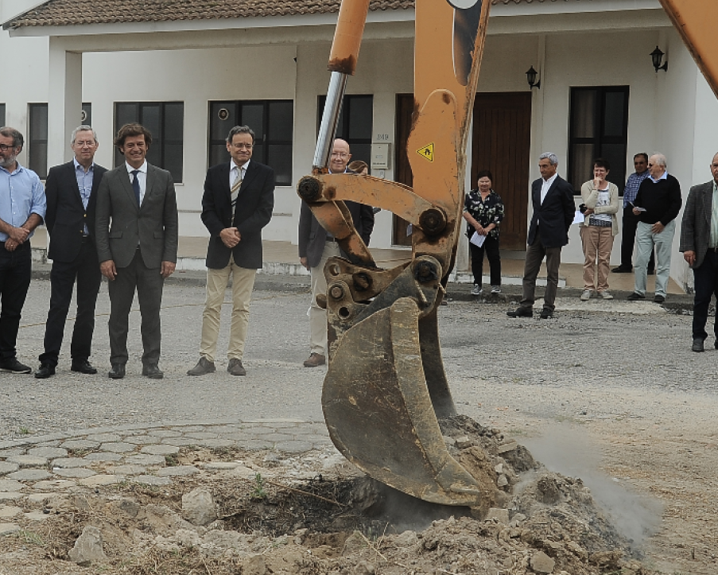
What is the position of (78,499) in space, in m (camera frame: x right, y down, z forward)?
(-1.33, 1.01, 4.93)

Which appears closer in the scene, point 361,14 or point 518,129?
point 361,14

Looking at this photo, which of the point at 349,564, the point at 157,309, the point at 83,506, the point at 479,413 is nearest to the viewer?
the point at 349,564

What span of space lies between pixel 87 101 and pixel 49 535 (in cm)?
2107

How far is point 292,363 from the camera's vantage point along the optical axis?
9.62 m

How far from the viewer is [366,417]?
4454 millimetres

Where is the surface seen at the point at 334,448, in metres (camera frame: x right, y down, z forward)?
(-0.15, 0.97, 6.24)

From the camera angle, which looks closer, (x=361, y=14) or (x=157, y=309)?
(x=361, y=14)

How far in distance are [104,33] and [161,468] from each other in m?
14.6

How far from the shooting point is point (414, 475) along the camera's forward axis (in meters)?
4.38

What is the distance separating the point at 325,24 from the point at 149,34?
12.0ft

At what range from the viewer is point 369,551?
13.6 feet

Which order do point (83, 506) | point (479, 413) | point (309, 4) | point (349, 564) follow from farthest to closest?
point (309, 4) > point (479, 413) > point (83, 506) > point (349, 564)

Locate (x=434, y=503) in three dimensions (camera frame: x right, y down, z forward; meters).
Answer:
(0.32, 0.92, 4.41)

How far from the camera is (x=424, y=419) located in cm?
435

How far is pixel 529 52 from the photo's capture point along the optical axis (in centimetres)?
1906

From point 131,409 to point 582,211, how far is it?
29.5 feet

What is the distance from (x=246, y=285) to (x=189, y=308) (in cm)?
505

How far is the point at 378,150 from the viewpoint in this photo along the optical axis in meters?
20.3

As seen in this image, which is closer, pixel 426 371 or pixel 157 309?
pixel 426 371

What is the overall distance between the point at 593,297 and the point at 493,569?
37.3 ft

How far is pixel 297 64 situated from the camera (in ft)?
70.2

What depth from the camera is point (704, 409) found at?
7758 mm
